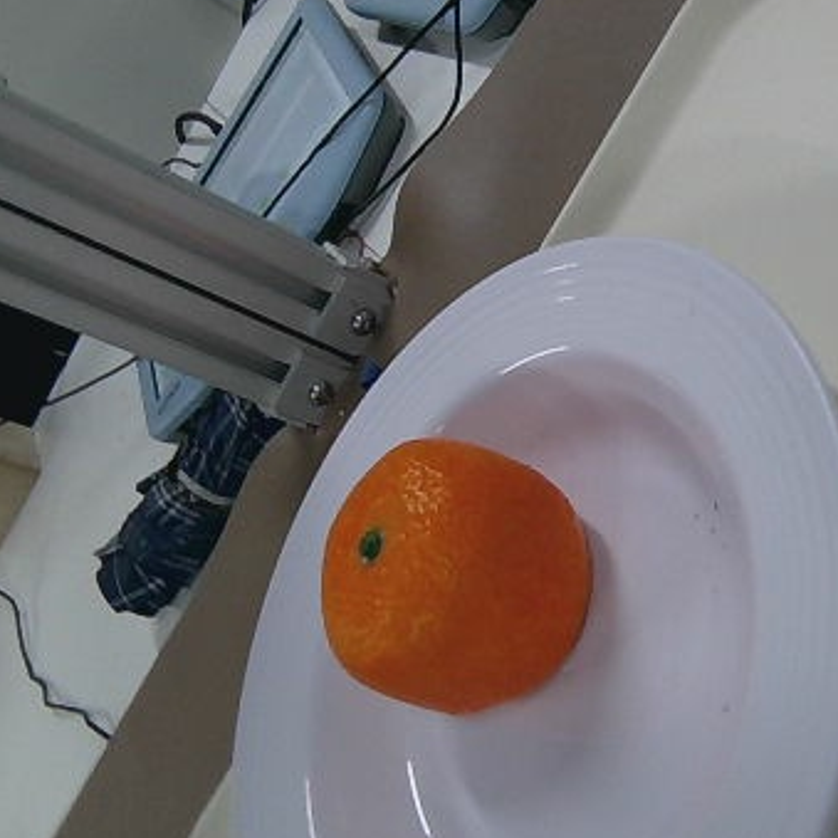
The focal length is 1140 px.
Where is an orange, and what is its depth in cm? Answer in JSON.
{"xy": [458, 569], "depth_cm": 27.5}
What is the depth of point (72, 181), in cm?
37.0
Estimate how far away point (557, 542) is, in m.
0.291
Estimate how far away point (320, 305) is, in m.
0.435
